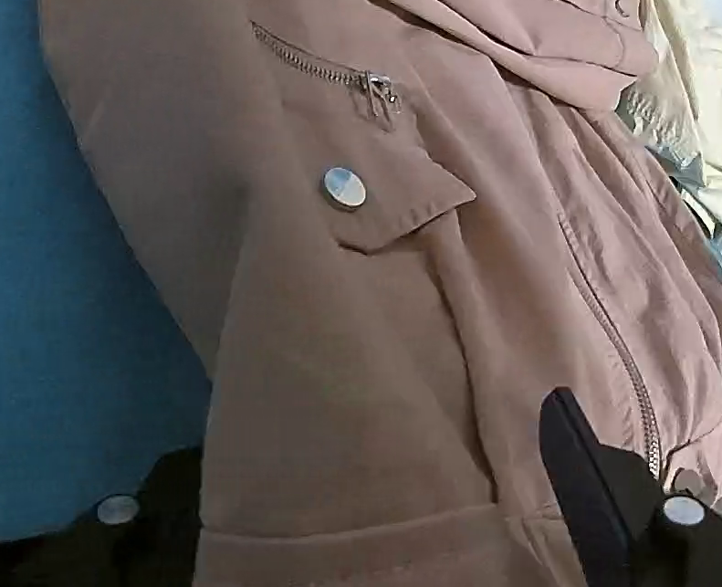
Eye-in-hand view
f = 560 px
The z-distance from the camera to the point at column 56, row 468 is 9 cm.
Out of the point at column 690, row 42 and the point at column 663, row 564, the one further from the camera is the point at column 690, row 42.
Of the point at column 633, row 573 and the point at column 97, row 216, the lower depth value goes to the point at column 633, row 573.
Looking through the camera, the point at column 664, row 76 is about 40 cm away.
